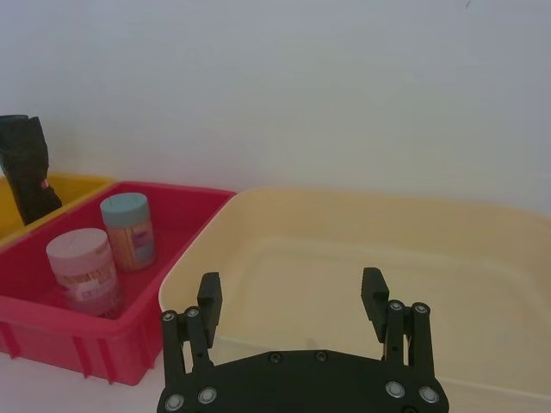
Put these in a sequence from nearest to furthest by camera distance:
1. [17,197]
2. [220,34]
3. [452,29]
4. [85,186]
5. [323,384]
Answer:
[323,384] < [452,29] < [220,34] < [17,197] < [85,186]

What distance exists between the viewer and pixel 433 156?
392 millimetres

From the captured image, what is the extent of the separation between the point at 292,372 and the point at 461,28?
14.72 inches

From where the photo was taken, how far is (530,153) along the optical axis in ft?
1.21

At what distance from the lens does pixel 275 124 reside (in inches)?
16.40

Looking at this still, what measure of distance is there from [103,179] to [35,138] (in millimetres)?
97

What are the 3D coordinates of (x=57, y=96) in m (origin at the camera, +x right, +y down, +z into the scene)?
(-0.304, -0.152, 0.468)

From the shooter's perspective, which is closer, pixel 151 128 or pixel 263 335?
pixel 263 335

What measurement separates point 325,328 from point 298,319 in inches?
1.10

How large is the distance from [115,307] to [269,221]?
20.3 cm

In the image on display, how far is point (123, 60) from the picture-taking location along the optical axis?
16.78 inches

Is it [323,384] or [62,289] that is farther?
[62,289]

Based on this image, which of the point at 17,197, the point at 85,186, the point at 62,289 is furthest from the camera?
the point at 85,186

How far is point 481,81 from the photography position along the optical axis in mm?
352

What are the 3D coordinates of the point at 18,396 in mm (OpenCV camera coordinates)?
(-199, 148, 261)

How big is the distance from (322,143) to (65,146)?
0.38 meters

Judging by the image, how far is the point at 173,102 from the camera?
434 mm

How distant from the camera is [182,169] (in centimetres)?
47.0

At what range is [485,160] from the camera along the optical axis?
38.2 cm

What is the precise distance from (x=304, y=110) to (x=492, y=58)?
20.0 centimetres

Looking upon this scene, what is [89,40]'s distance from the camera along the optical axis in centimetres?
42.6

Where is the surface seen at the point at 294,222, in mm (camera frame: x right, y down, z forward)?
(24, 22, 441)

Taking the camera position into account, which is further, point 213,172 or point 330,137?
point 213,172
